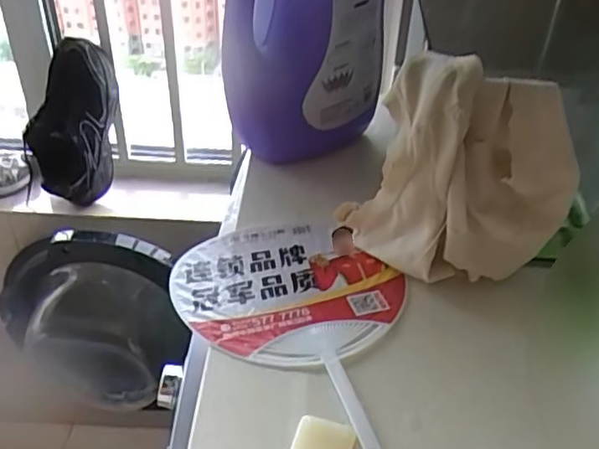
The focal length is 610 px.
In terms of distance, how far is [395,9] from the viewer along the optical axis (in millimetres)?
823

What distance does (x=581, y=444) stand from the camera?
45.6 cm

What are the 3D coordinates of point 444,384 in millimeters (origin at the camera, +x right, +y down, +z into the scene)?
(117, 129, 490)

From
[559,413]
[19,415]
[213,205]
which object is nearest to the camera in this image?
[559,413]

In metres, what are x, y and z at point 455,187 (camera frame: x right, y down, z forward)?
(0.135, -0.032, 0.524)

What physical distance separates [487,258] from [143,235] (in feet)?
2.062

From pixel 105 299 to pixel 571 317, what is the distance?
2.500ft

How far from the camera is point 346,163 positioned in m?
0.753

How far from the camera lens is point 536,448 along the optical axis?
457mm

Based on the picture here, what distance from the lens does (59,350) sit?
104.1 centimetres

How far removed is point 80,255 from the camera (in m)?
1.000

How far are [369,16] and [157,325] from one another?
63.9 centimetres

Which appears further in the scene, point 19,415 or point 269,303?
point 19,415

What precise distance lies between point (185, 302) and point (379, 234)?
0.194 m

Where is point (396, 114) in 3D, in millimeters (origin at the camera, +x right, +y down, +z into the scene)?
(87, -98, 540)

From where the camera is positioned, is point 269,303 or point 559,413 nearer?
point 559,413

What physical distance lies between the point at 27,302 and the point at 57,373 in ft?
0.452

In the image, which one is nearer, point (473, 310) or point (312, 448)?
point (312, 448)

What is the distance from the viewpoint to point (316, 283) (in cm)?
57.2

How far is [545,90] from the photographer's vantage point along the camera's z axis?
49.9 cm

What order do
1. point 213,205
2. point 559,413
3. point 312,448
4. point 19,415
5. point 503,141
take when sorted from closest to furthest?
point 312,448
point 559,413
point 503,141
point 213,205
point 19,415

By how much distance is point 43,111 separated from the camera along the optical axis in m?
1.018

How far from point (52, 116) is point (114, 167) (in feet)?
0.474
